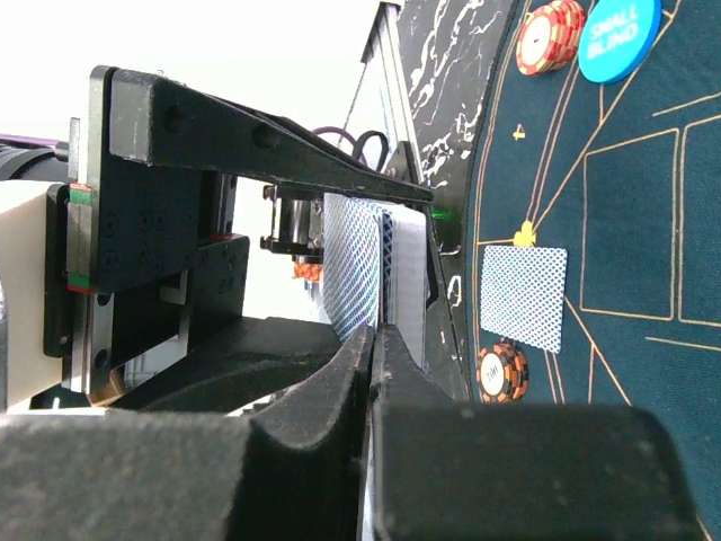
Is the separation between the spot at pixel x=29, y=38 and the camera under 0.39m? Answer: No.
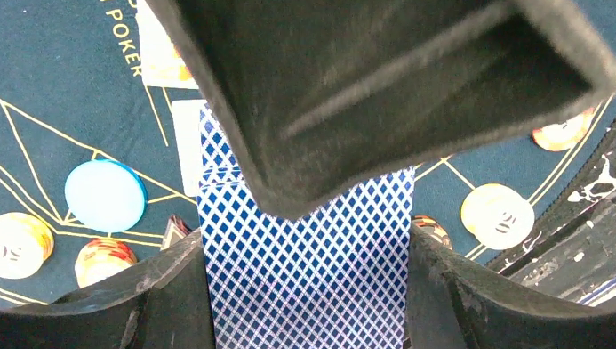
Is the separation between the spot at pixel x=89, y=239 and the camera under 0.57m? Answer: Yes.
